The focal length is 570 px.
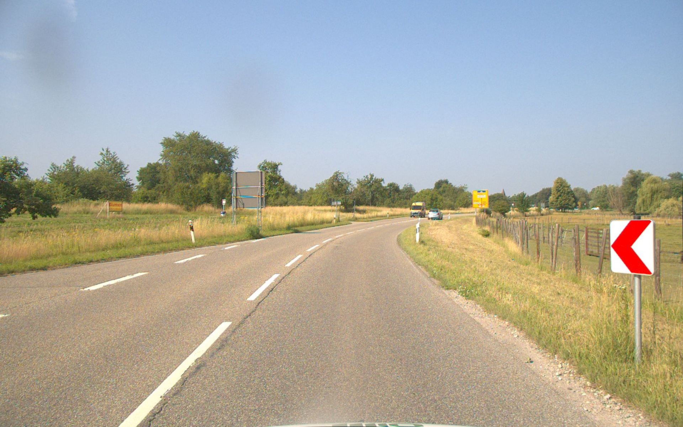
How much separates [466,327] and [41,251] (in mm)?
15873

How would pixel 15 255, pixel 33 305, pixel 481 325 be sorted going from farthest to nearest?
pixel 15 255
pixel 33 305
pixel 481 325

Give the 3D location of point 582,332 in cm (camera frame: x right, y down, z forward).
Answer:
(264, 130, 644)

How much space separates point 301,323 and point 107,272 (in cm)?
853

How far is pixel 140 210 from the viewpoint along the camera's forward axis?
231ft

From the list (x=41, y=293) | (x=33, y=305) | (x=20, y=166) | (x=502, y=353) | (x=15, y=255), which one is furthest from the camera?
(x=20, y=166)

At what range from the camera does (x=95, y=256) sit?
1832 cm

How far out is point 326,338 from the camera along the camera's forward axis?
6.88 metres

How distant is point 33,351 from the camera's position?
20.5 ft

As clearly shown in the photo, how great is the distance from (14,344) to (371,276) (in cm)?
814

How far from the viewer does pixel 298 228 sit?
41937 millimetres

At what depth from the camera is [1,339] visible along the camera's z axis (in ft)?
22.0

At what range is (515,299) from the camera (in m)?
9.20

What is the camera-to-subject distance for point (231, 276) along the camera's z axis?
13.2 meters

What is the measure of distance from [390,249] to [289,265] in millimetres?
7738

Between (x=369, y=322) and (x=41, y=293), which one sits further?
(x=41, y=293)

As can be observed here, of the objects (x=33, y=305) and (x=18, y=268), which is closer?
(x=33, y=305)

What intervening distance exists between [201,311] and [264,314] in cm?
106

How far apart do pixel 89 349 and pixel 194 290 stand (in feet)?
14.8

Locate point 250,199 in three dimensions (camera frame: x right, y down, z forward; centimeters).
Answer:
(-653, -71, 3868)

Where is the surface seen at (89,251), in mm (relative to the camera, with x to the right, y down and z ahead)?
(-9187, 1414, 20516)

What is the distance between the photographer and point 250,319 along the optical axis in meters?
7.98

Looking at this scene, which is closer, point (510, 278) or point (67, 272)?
point (510, 278)
